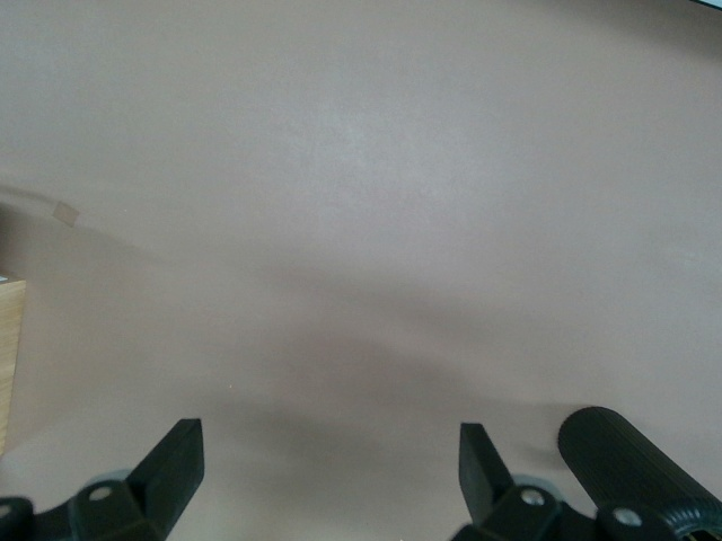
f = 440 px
Please tell me the depth of point (542, 175) as seen from the camera. Answer in m.
about 0.516 m
Please determine how far apart point (199, 108) and point (353, 138) are. Answer in m.
about 0.188 m
Tell me the distance between point (412, 435) and point (182, 156). Answer in m.
about 0.458 m
Looking at this photo, what's the depth of point (412, 435) (m)?
about 0.572 m
Looking at this photo, what's the depth of point (468, 63) (m)?
about 0.500 m
What is the distance between point (156, 282) and point (542, 175), measured point to point (m)?
about 0.494 m
